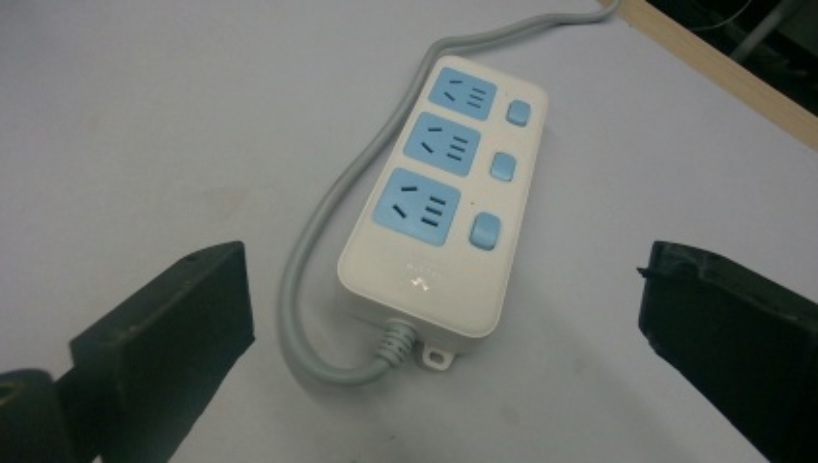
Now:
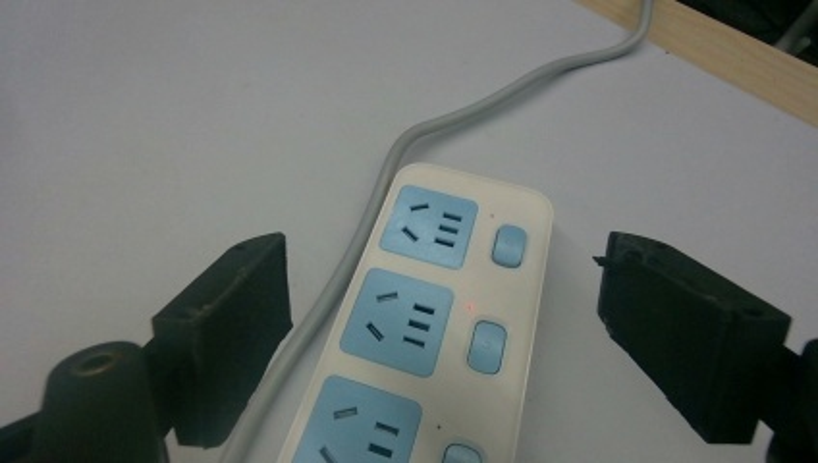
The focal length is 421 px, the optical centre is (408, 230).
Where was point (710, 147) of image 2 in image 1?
[654, 92]
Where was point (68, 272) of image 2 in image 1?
[162, 100]
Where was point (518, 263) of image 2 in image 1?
[524, 123]
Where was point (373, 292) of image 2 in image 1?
[424, 125]
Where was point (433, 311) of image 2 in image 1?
[466, 142]
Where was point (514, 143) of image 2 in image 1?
[515, 66]
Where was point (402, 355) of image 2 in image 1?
[446, 163]
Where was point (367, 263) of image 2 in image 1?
[419, 108]
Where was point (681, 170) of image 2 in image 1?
[633, 103]
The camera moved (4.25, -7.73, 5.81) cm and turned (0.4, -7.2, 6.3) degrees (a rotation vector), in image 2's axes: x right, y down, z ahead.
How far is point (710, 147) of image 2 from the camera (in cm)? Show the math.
In image 1: (654, 92)
Lens distortion: small
Corrected for the turn = (654, 92) rotated by (-0.4, 7.2, -6.3) degrees = (711, 52)
Disparity in y = 52 - 147 = -95 px
Pixels from centre = 52 - 230 = -178 px
Depth = (focal length * move down - pixels from centre * move ahead) / disparity = (421 * (-7.73) - (-178) * 5.81) / (-95) = (-3254.33 - (-1034.18)) / (-95) = -2220.15 / (-95) = 23.4 cm
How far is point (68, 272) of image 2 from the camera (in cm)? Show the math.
In image 1: (162, 100)
Lens distortion: small
Corrected for the turn = (162, 100) rotated by (-0.4, 7.2, -6.3) degrees = (217, 134)
Disparity in x = 217 - 68 = 149 px
Pixels from centre = 217 - 408 = -191 px
Depth = (focal length * move right - pixels from centre * move ahead) / disparity = (421 * 4.25 - (-191) * 5.81) / 149 = (1789.25 - (-1109.71)) / 149 = 2898.96 / 149 = 19.5 cm
